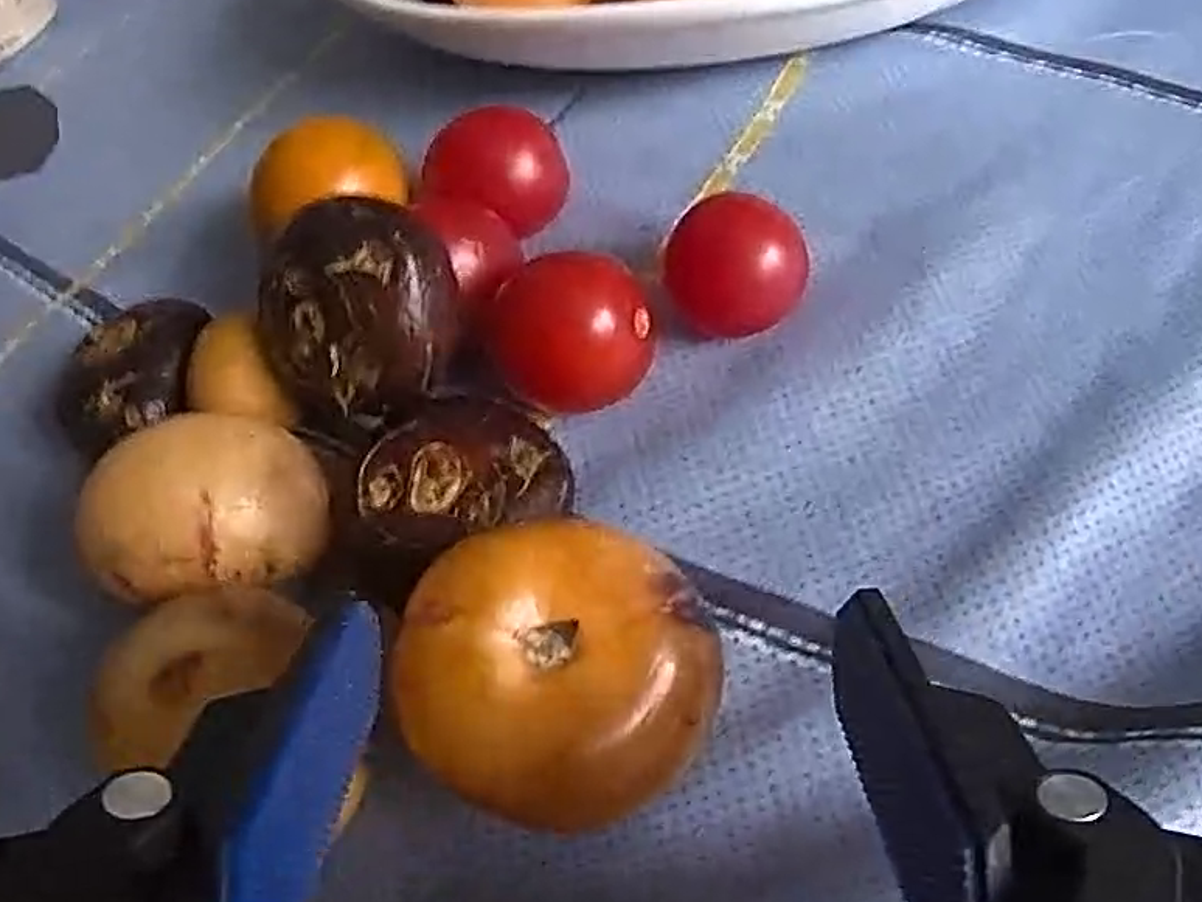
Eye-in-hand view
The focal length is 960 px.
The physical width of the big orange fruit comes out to 43 mm.
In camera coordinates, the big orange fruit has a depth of 115 mm.
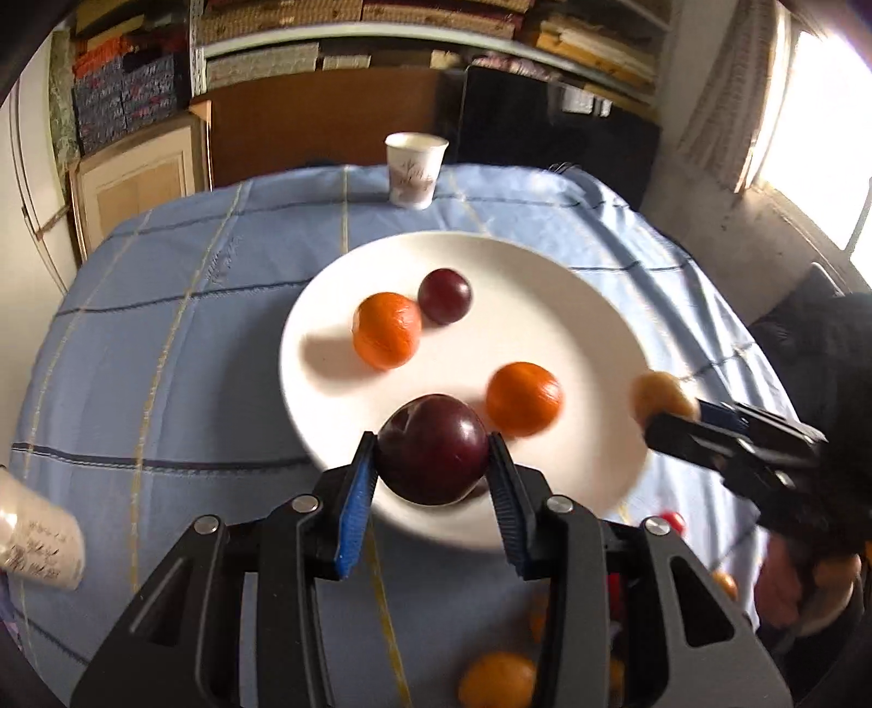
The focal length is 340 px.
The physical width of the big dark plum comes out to 36 mm.
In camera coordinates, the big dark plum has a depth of 99 mm.
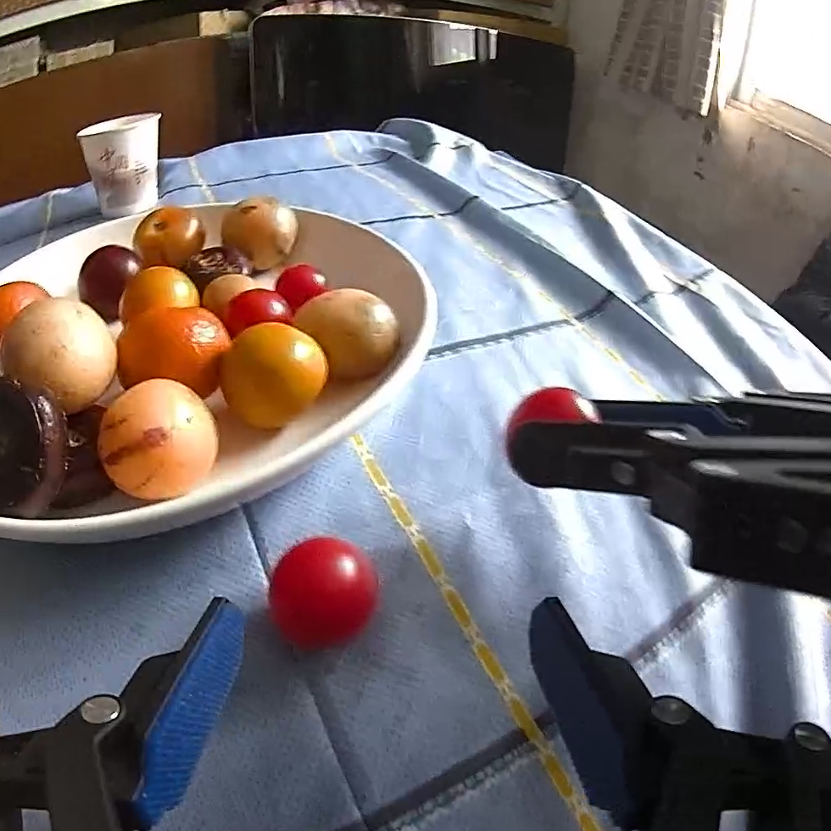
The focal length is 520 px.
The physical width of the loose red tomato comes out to 30 mm.
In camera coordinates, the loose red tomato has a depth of 132 mm.
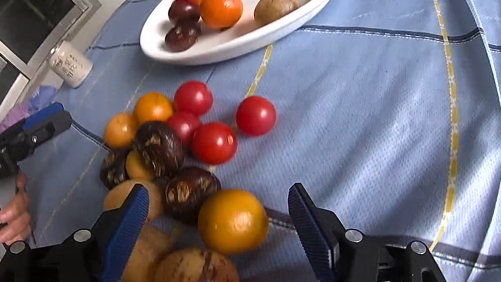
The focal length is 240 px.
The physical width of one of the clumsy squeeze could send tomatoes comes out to 31 mm.
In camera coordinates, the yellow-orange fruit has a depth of 112 mm.
